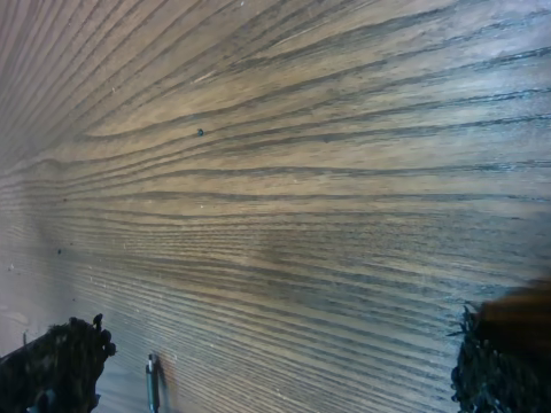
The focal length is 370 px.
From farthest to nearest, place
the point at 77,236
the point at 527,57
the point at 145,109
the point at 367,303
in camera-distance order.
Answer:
the point at 77,236, the point at 145,109, the point at 367,303, the point at 527,57

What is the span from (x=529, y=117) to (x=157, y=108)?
0.137m

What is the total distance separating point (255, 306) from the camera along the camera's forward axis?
6.04 inches

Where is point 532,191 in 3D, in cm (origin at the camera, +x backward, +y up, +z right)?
(-8.0, 0.3, 5.6)

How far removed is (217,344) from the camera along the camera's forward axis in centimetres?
18.0

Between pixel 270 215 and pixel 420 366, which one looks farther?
pixel 270 215

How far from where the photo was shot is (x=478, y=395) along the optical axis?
0.287 feet

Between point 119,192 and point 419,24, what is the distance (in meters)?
0.170

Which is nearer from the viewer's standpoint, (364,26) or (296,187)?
(364,26)

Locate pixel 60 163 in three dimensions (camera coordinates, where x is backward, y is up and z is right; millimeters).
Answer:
(-249, 28, -142)

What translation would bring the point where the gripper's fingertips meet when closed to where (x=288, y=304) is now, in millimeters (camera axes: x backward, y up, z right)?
(-45, -2, 3)

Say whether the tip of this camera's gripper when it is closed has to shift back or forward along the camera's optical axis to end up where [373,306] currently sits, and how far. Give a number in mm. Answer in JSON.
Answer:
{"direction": "forward", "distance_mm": 21}

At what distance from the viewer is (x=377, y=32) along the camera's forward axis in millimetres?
93

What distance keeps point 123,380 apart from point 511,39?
30.7 centimetres

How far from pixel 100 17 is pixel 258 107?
10.4 cm

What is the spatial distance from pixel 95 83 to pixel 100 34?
0.081ft

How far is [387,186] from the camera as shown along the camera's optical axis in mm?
102

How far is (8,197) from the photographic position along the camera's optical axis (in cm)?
35.4

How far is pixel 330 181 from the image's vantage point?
114 mm

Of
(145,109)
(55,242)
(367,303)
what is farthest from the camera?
(55,242)

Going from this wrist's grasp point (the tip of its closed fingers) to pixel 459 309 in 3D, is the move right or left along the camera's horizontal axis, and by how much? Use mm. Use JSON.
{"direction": "right", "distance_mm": 46}

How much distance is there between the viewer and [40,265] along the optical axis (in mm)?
341

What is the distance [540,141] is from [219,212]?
0.110 metres

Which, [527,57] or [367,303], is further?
[367,303]

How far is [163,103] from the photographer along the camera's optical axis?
158mm

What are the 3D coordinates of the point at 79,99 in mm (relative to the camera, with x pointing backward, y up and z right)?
(-206, 59, -108)

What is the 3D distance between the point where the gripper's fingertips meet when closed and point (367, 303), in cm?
3.4
